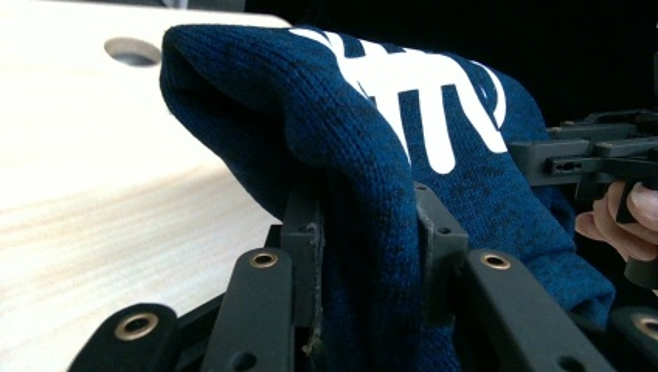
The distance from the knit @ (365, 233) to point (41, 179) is 23 cm.
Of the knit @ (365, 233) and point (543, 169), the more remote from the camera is point (543, 169).
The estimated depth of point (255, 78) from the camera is 9 cm.
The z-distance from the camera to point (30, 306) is 17 cm.
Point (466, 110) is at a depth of 16 cm.
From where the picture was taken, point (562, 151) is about 18 cm away.
